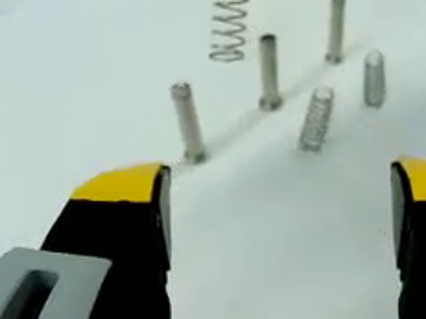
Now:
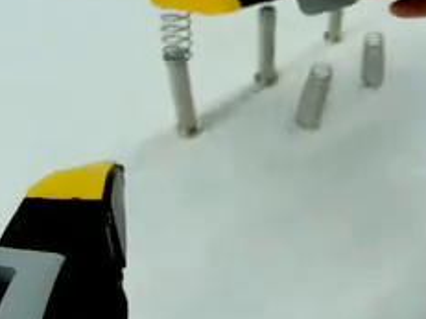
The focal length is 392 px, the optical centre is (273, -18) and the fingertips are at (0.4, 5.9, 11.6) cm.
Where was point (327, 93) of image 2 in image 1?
[330, 114]
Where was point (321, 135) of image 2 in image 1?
[327, 155]
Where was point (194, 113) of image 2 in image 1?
[201, 140]
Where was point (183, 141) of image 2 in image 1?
[192, 167]
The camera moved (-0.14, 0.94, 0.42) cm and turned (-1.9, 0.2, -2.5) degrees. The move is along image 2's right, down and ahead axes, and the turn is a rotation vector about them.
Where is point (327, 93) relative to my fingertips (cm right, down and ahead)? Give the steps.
In image 1: (330, 114)
Lens distortion: small
Without the rotation = (330, 114) rotated by (1.9, -0.2, 2.5) degrees = (323, 102)
Parallax in y = 102 - 93 = 9 px, too small to triangulate
Estimated depth ≈ 26.0 cm
Right of the camera ≈ 3.7 cm
Down from the camera ≈ 7.6 cm
From the fingertips = (right, down, depth) - fingertips = (3.7, 7.6, 26.0) - (0.4, 5.9, 11.6) = (3.3, 1.7, 14.4) cm
Between the fingers? no
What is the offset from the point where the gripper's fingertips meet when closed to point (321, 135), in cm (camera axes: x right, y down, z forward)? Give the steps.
In image 1: (327, 155)
Lens distortion: too large to triangulate
Estimated depth ≈ 22.7 cm
Right of the camera ≈ 3.0 cm
Down from the camera ≈ 9.4 cm
From the fingertips = (right, down, depth) - fingertips = (3.0, 9.4, 22.7) - (0.4, 5.9, 11.6) = (2.6, 3.5, 11.1) cm
Between the fingers? no
